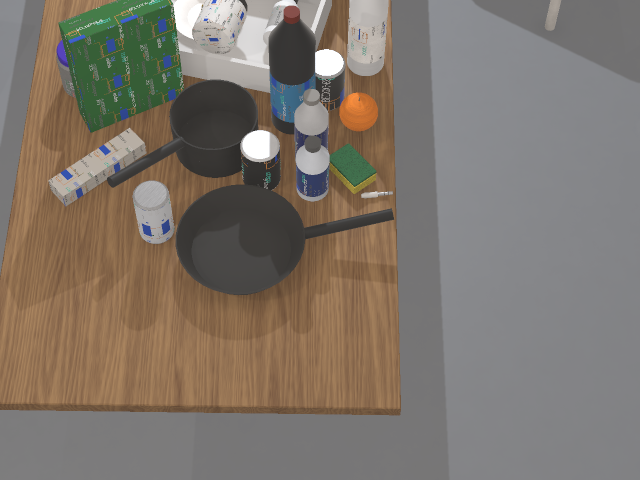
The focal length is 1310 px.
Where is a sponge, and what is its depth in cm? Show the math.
Location: (351, 168)
Edge pixels: (335, 152), (367, 185)
Span in pixels = √((367 − 335)² + (185 − 152)²) = 46 px
Real span ≈ 9.1 cm
Depth = focal length × real span / span in pixels = 1310 × 9.1 / 46 = 259.2 cm
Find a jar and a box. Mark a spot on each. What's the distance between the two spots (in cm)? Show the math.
Jar: at (219, 25), depth ≈ 258.1 cm
Box: at (122, 59), depth ≈ 247.1 cm
Offset in the image plane ≈ 19.3 cm
Depth offset = 258.1 − 247.1 = 11.0 cm
Straight-line distance = √(offset in the image plane² + depth offset²) = √(19.3² + 11.0²) = 22.2 cm
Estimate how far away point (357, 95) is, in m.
2.565
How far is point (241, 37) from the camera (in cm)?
272.8
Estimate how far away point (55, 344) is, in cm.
234.6
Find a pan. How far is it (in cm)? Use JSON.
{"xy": [249, 238], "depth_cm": 246.4}
